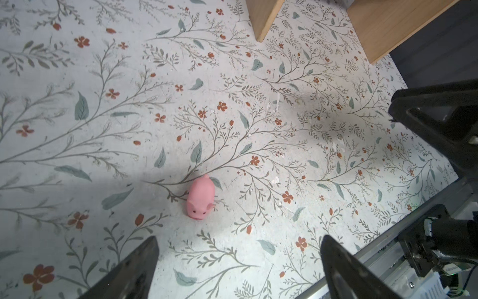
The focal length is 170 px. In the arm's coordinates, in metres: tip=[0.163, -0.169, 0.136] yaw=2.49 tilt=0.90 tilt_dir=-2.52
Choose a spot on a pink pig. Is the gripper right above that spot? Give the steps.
Pink pig: at (200, 199)
Going straight down, the gripper lands at: (201, 233)
Offset right in the image: about -0.007 m
Offset up in the image: about 0.035 m
Image right, in the arm's axes = (cos(yaw), sin(yaw)) = (cos(2.49), sin(2.49)) = (-0.795, 0.606)
Image up, in the arm's axes = (-sin(yaw), cos(yaw)) = (-0.606, -0.795)
Move = offset right * image right + offset up * image up = -0.007 * (-0.795, 0.606) + 0.035 * (-0.606, -0.795) = (-0.016, -0.032) m
Target = tip + move = (0.163, -0.169) + (-0.016, -0.032) = (0.147, -0.201) m
Length of the move = sqrt((-0.016)^2 + (-0.032)^2) = 0.036 m
Lined up (within 0.02 m)? 0.036 >= 0.02, so no
